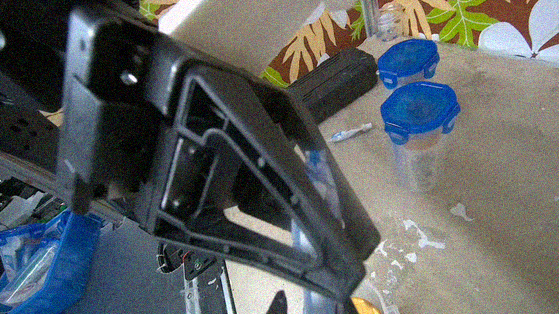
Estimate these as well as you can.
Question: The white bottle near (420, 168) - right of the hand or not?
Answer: yes

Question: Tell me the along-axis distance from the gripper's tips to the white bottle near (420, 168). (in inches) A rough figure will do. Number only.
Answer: 9

